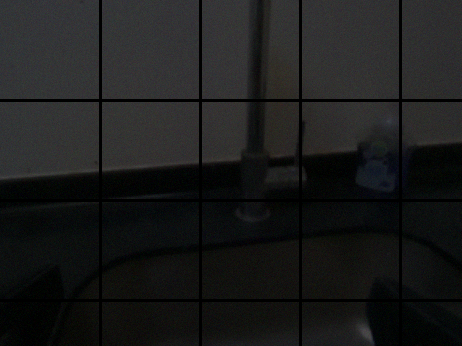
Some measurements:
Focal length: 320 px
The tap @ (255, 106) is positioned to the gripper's right.
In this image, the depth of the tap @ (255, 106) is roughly 36.7 cm.
